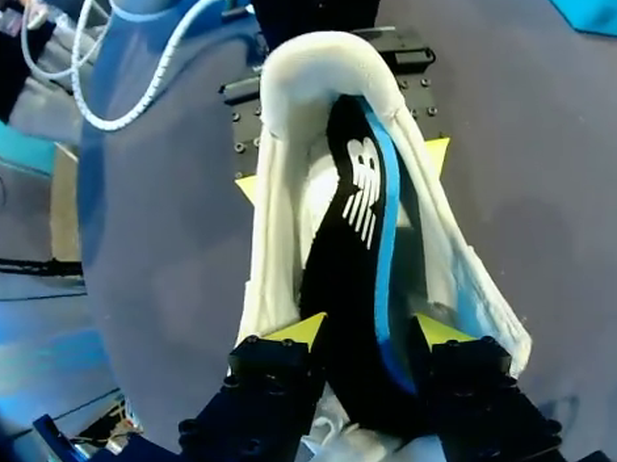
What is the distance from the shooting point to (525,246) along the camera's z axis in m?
0.155

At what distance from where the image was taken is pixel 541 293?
0.491 ft

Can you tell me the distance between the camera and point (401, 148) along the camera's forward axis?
0.094 metres

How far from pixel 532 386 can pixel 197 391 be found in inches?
11.17

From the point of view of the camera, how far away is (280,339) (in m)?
0.094

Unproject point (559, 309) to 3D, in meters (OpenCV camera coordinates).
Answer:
(0.192, 0.068, 0.144)

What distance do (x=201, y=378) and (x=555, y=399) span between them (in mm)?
312

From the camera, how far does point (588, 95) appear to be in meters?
0.140

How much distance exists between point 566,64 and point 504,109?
0.124 m

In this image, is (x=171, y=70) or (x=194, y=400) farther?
(x=171, y=70)

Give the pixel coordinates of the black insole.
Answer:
(357, 206)

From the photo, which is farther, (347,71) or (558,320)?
(558,320)

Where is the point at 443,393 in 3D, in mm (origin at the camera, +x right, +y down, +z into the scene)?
(36, 48, 63)

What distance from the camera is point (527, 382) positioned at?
5.74 inches

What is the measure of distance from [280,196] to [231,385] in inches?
2.87

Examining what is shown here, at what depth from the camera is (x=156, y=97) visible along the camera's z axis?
0.231 m

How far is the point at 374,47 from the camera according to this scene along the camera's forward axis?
131mm

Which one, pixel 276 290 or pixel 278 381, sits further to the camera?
pixel 276 290
